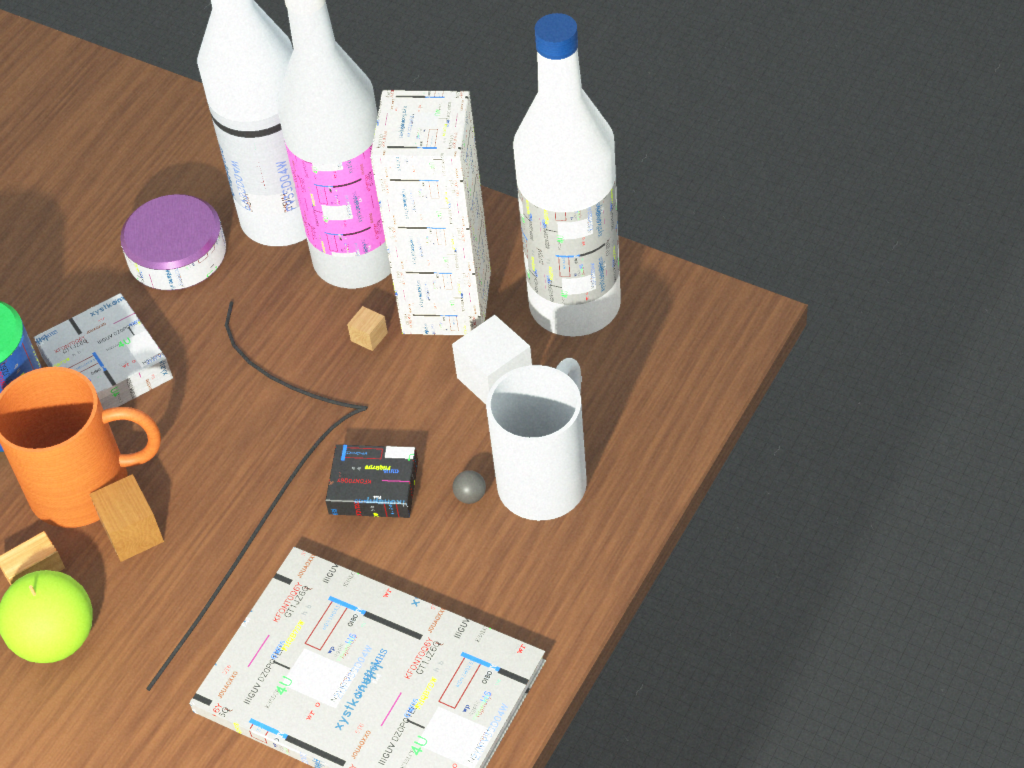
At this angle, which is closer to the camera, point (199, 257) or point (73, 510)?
point (73, 510)

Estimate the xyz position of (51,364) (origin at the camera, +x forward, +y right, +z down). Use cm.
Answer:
(159.4, -37.2, -1.6)

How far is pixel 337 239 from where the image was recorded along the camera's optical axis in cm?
160.8

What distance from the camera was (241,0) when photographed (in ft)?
4.945

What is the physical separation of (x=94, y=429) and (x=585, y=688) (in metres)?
0.411

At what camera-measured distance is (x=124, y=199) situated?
1738 mm

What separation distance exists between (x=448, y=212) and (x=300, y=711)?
15.32 inches

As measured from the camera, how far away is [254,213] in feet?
5.459

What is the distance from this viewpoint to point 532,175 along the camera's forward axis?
147.1 centimetres

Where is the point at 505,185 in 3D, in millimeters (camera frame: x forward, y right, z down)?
(2875, -9, -289)

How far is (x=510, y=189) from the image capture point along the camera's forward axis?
286.9 centimetres

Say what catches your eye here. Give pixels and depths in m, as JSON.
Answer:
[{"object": "box", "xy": [432, 210], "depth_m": 1.498}]

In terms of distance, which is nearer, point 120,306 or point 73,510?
point 73,510

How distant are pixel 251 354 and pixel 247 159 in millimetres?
159

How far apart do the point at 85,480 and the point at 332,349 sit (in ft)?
0.785

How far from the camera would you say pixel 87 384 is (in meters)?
1.486

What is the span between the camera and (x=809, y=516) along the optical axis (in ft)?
8.173

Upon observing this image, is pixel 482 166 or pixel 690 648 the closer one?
pixel 690 648
